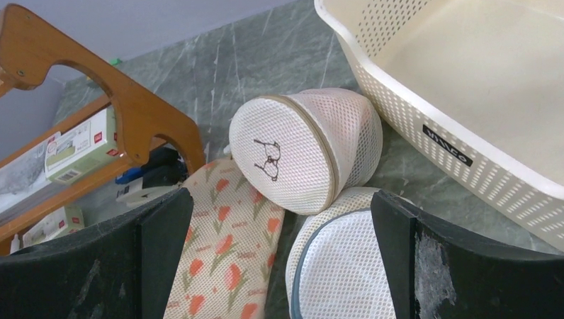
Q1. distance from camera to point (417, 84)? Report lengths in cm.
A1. 44.0 cm

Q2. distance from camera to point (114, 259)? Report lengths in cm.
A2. 8.7 cm

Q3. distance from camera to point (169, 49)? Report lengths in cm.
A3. 71.5 cm

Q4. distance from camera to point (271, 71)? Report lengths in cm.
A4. 56.4 cm

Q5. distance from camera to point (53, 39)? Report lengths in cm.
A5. 35.1 cm

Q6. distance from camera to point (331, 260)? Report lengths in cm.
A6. 29.5 cm

